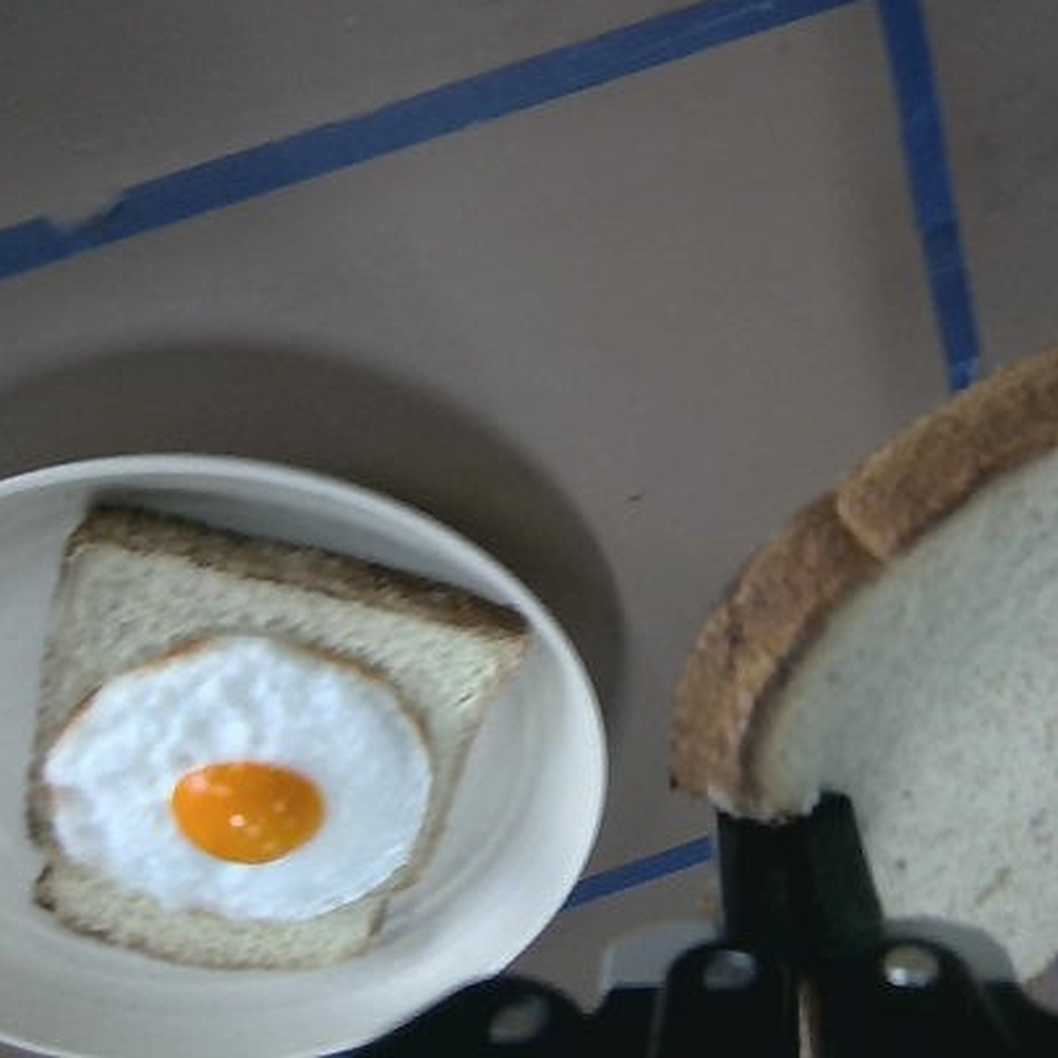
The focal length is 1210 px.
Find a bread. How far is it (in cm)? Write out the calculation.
Location: (150, 581)
Edges: (41, 704), (446, 805)
Span in the image = √((446 − 41)² + (805 − 704)²) = 417 px
Real span ≈ 10.2 cm
Distance = focal length × real span / span in the image = 1210 × 10.2 / 417 = 29.6 cm
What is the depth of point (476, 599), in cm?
30.5
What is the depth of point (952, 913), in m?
0.182
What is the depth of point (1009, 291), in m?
0.307
